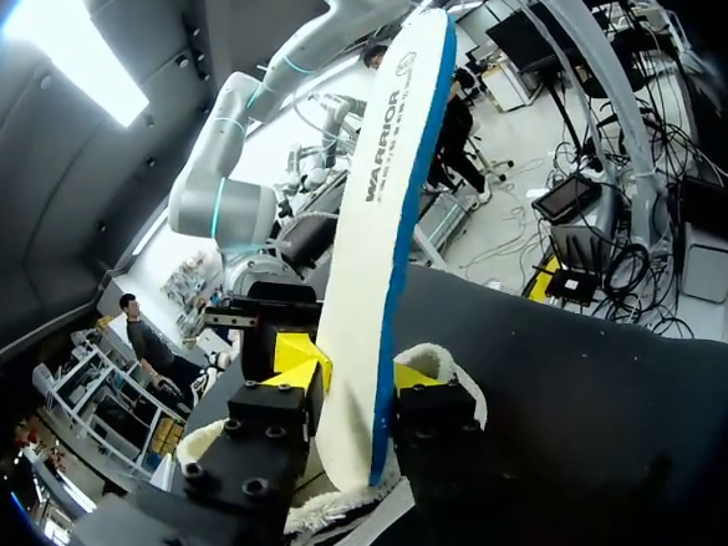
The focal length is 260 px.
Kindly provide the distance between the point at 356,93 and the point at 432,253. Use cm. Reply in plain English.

Straight-line distance, the point at 356,93 to the point at 432,253: 394.4 cm.

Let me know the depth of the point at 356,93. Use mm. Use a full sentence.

Looking through the camera, the point at 356,93 is about 3962 mm away.

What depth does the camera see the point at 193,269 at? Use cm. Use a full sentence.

From the viewpoint of this photo, the point at 193,269 is 380.4 cm away.

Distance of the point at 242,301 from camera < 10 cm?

No.

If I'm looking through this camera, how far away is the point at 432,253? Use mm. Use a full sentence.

The point at 432,253 sits 1596 mm from the camera.

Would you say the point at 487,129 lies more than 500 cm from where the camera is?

No.

